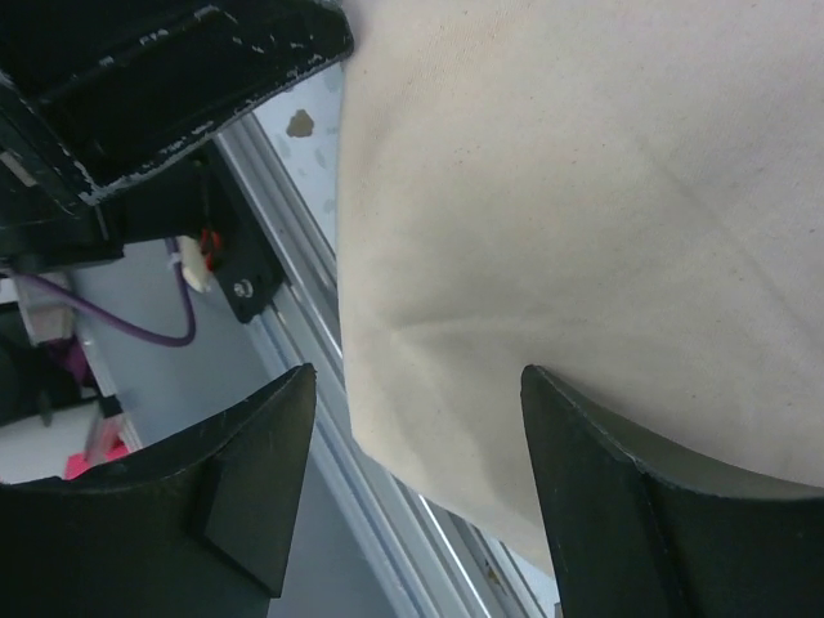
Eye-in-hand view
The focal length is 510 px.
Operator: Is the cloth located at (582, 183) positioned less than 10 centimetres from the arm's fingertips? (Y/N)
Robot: Y
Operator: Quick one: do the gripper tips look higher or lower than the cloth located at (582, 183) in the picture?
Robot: lower
